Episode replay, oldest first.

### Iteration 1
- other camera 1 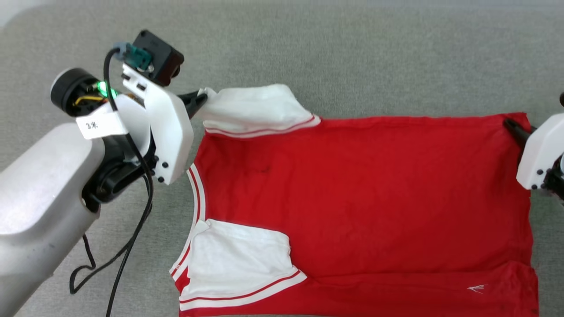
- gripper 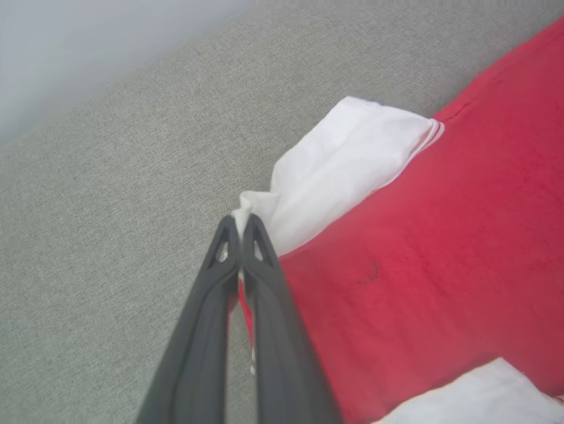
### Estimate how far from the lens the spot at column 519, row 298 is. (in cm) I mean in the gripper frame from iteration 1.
22.5cm


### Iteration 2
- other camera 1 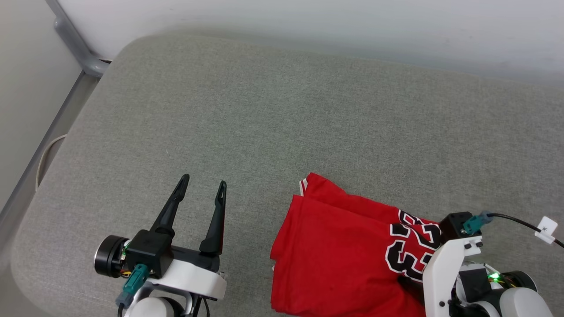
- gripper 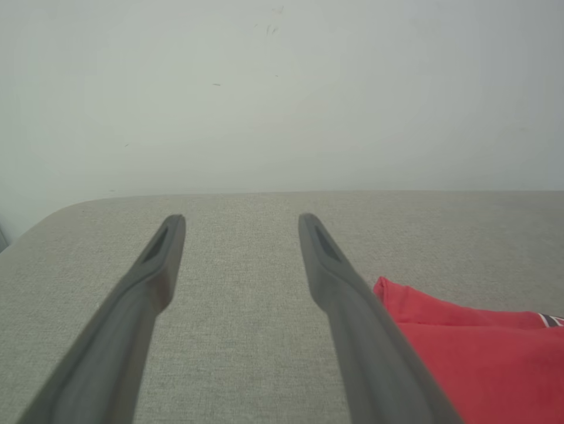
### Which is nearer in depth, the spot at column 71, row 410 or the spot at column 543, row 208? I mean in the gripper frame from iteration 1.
the spot at column 71, row 410

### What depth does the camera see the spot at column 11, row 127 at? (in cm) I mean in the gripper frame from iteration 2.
55.9cm

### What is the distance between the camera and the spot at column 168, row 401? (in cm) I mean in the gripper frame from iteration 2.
19.7cm

